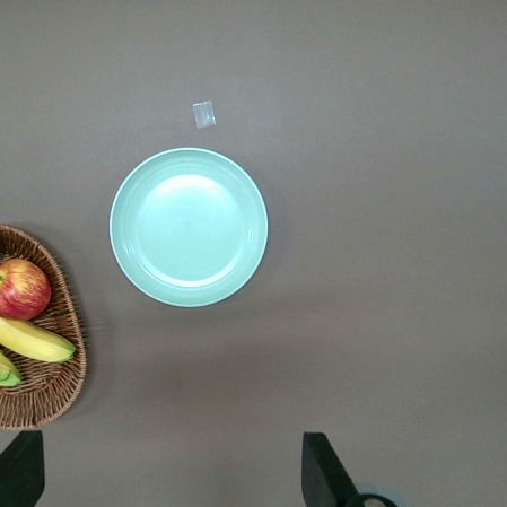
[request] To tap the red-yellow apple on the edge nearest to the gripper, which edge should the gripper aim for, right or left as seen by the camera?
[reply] right
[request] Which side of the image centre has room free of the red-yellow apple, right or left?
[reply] right
